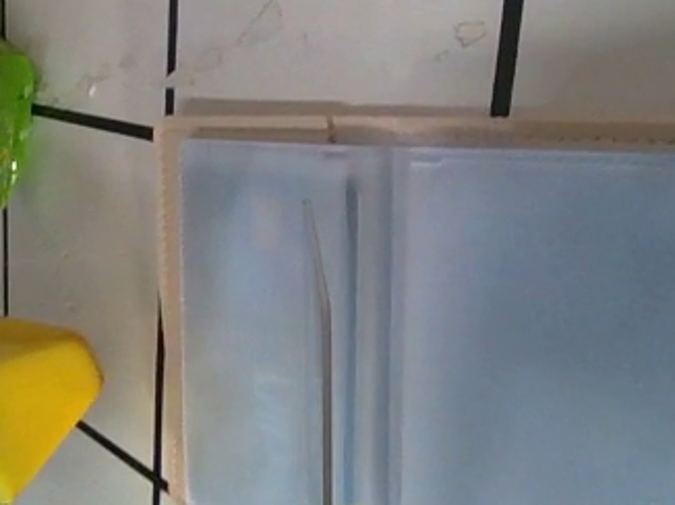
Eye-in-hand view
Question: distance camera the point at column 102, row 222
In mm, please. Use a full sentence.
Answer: From where the picture was taken, the point at column 102, row 222 is about 242 mm away.

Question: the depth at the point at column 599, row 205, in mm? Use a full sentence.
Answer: Looking through the camera, the point at column 599, row 205 is about 128 mm away.

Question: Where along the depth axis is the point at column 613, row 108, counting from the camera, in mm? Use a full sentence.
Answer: The scene depth at the point at column 613, row 108 is 130 mm.

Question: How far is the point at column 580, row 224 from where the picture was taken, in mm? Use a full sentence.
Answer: The range from the camera to the point at column 580, row 224 is 129 mm.

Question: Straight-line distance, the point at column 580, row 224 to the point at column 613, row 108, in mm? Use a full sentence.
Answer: The estimated distance from the point at column 613, row 108 to the point at column 580, row 224 is 19 mm.

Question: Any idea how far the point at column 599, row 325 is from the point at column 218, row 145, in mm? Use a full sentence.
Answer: The point at column 599, row 325 and the point at column 218, row 145 sit about 94 mm from each other.

